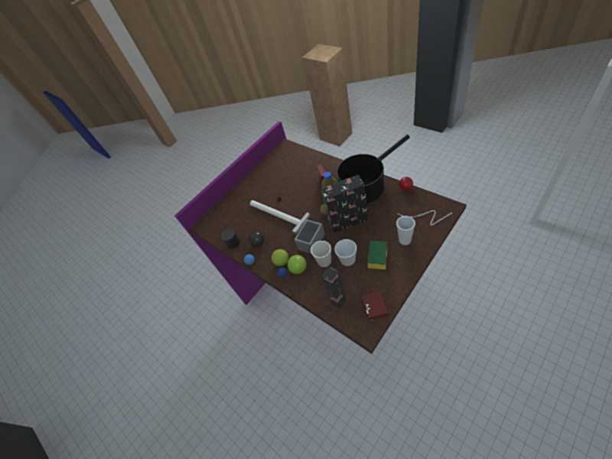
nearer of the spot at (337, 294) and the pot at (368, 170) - the spot at (337, 294)
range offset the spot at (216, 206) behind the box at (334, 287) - 0.6 m
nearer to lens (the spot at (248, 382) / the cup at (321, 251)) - the cup at (321, 251)
